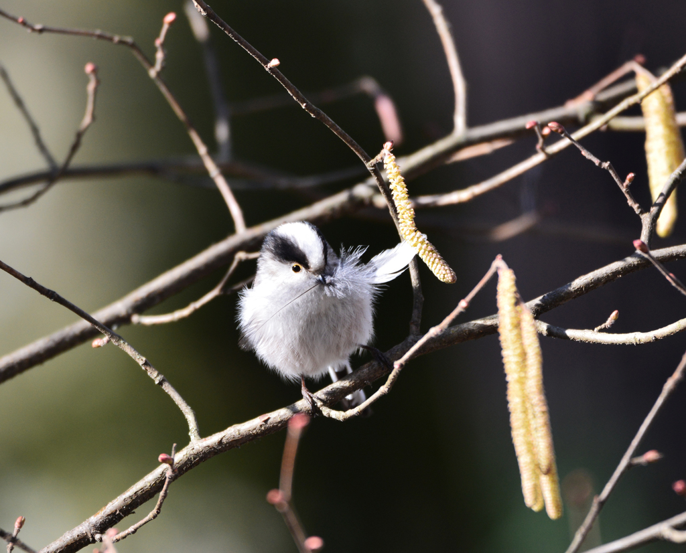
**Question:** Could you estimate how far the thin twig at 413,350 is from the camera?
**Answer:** 21.1 centimetres, roughly.

